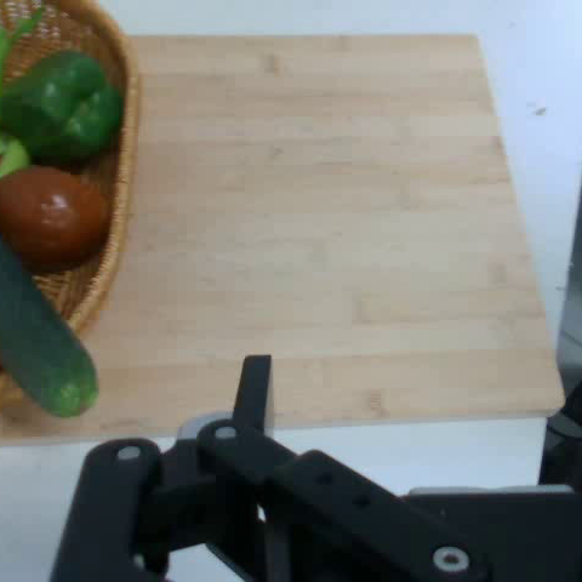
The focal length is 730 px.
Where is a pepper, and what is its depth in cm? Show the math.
Position in the image: (62, 107)
Edges: (29, 69), (94, 154)
Apparent size = sqrt((94 - 29)^2 + (154 - 69)^2) = 107 px
Physical size ≈ 7.0 cm
Distance from the camera = focal length * physical size / apparent size = 730 * 7.0 / 107 = 47.8 cm
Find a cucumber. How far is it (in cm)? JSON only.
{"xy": [4, 303], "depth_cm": 39.4}
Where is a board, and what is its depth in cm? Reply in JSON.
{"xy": [325, 232], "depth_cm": 56.1}
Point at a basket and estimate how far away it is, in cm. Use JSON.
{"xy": [108, 261], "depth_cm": 44.9}
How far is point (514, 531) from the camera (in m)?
0.108
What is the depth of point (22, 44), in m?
0.591
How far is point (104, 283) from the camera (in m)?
0.446
